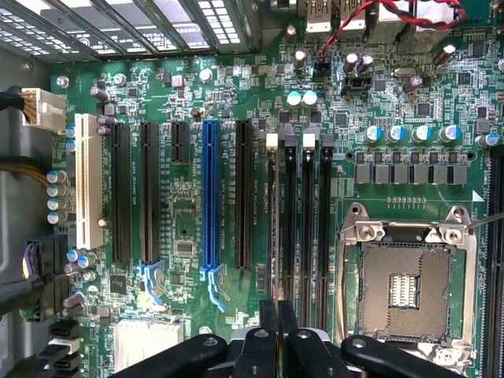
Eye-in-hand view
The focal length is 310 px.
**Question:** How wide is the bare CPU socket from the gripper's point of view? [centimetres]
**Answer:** 4.9 centimetres

